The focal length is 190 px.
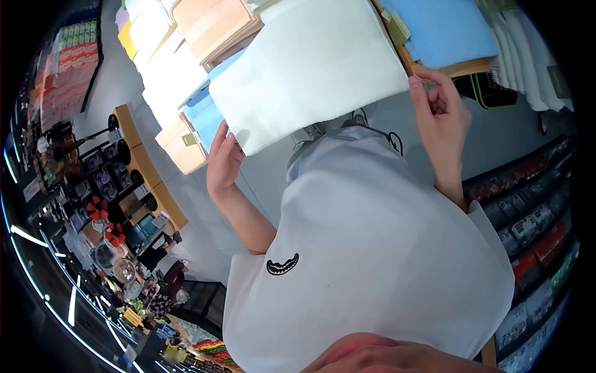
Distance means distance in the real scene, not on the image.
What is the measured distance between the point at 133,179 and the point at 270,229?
2374 mm

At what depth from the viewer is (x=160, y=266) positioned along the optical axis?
2537mm

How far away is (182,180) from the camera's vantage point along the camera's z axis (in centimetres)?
200.3

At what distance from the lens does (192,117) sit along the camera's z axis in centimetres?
47.2

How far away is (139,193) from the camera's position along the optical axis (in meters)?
1.748

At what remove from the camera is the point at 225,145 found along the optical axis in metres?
0.312

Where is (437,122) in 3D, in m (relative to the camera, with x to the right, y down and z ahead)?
(0.180, -0.089, 0.176)

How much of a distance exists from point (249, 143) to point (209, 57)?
8.19 inches

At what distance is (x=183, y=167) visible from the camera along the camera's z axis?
23.15 inches

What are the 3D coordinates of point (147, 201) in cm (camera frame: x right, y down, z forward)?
(-210.8, 10.1, 216.5)

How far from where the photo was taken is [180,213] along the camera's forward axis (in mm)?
2270

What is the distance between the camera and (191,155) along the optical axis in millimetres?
555

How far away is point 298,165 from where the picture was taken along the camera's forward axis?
58.7 centimetres

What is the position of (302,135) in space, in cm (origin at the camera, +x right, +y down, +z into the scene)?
(6.8, -44.4, 140.1)

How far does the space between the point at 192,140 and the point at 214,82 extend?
276mm
